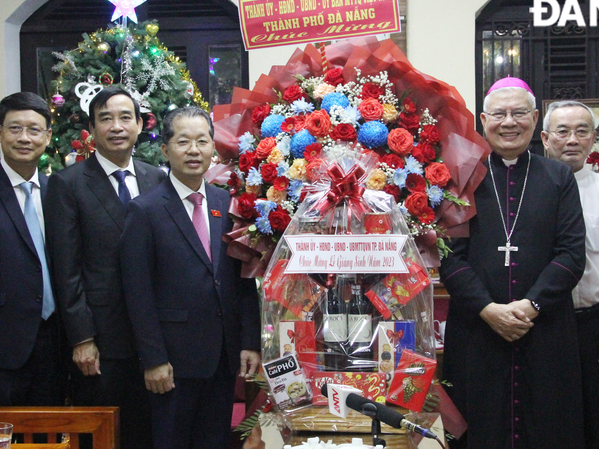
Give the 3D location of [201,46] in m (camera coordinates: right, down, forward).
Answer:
(-0.82, -1.49, 6.01)

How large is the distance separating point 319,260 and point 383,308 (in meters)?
0.24

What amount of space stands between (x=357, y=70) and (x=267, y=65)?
3.47m

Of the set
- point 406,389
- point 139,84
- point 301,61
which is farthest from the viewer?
point 139,84

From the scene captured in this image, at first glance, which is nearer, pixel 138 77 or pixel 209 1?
pixel 138 77

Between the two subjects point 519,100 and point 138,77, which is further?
point 138,77

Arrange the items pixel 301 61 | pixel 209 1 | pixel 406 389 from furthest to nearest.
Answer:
pixel 209 1
pixel 301 61
pixel 406 389

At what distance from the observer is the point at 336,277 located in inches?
81.8

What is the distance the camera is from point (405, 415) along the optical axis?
199 cm

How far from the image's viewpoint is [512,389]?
2.50 meters

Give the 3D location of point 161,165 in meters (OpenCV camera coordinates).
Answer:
(-0.99, -0.43, 5.16)

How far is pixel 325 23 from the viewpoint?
8.10 ft

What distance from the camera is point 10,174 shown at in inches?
108

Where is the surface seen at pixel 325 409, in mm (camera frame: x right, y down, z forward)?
(73, 520, 2016)

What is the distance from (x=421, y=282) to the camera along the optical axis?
2.04m

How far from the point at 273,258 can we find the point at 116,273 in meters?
0.81

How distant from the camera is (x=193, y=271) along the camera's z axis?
2.47 meters

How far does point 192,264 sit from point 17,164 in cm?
84

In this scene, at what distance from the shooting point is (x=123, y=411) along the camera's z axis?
2.72m

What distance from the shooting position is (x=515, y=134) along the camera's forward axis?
2.56 metres

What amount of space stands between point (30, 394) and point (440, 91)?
1.84 m

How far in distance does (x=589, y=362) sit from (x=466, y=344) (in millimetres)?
563

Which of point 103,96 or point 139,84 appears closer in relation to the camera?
point 103,96
